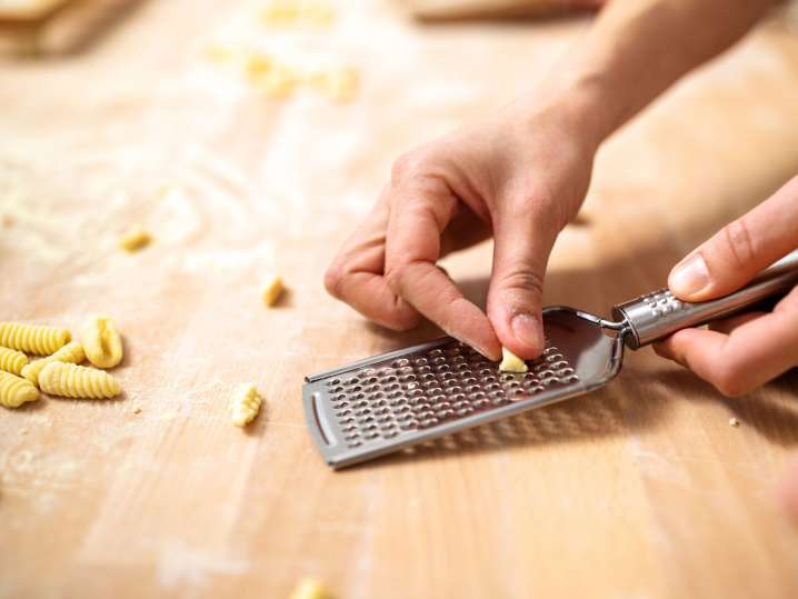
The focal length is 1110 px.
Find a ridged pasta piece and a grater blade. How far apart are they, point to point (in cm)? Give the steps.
Ridged pasta piece: pixel (78, 381), depth: about 38.9 cm
Grater blade: pixel (449, 389), depth: about 37.6 cm
Difference across the image: about 12.9 cm
Depth difference = 38.9 - 37.6 = 1.3 cm
Total distance = sqrt(difference across the image^2 + depth difference^2) = sqrt(12.9^2 + 1.3^2) = 13.0 cm
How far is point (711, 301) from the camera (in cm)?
37.9
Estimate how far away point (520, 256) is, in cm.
38.8
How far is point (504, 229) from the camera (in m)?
0.399
